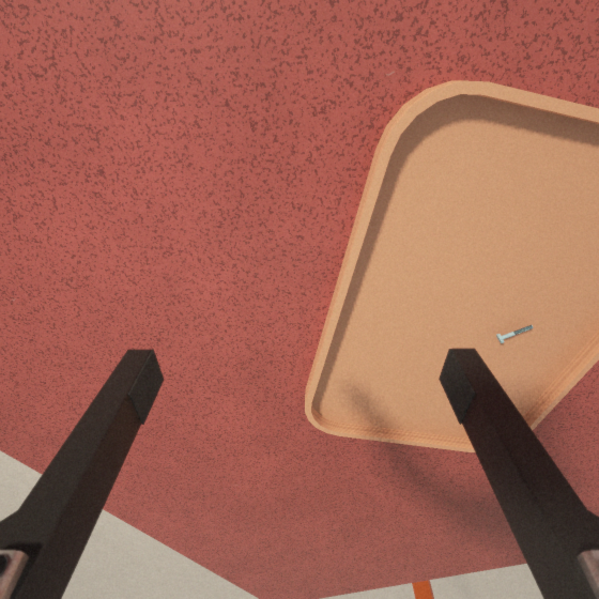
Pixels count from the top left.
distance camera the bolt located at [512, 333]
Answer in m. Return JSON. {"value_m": 0.241}
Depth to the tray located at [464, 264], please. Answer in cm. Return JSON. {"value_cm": 21.6}
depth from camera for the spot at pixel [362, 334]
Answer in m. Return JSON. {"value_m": 0.248}
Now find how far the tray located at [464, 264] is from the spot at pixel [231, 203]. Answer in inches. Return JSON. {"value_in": 6.1}
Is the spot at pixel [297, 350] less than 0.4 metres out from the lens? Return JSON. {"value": true}
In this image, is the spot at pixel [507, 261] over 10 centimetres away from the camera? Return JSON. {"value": true}
